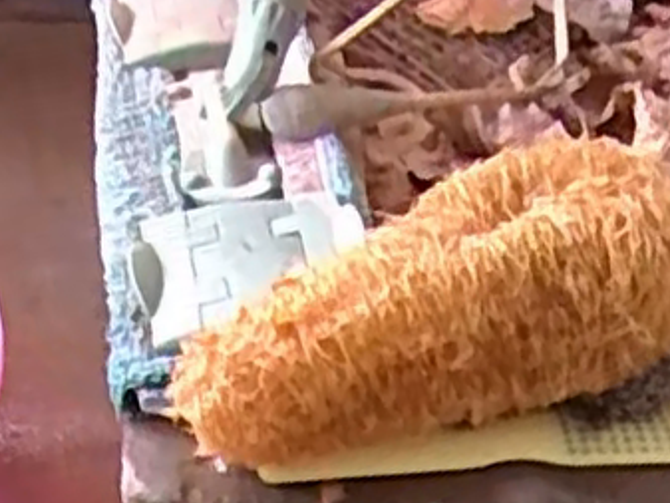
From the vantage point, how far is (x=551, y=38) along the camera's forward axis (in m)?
0.86

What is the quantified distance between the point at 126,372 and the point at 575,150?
0.669ft

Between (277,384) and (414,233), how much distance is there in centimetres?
7.5

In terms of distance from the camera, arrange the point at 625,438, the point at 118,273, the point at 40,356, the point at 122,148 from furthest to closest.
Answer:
the point at 40,356
the point at 122,148
the point at 118,273
the point at 625,438

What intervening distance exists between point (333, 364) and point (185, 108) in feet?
0.88

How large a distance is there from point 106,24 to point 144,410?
34.4 cm

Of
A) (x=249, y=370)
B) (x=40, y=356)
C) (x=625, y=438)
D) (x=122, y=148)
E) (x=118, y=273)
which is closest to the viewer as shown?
(x=249, y=370)

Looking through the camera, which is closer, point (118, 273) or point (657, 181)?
point (657, 181)

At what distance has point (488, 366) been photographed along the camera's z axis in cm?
48.7

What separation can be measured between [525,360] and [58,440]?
40.5 centimetres

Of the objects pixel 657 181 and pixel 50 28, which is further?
pixel 50 28

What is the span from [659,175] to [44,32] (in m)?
0.83

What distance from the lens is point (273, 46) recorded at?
2.176 ft

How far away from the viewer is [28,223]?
940 millimetres

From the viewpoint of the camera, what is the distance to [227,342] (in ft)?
1.57

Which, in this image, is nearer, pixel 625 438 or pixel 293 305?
pixel 293 305

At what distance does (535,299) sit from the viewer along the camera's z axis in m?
0.47

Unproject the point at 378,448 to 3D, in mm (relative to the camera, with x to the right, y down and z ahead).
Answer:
(17, 76, 500)

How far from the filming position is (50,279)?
2.963 feet

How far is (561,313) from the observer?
18.63 inches

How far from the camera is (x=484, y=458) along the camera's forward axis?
515 millimetres

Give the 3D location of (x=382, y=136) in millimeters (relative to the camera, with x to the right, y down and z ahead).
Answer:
(29, -70, 782)

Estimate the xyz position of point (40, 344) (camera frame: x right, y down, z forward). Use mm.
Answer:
(-198, 63, 858)
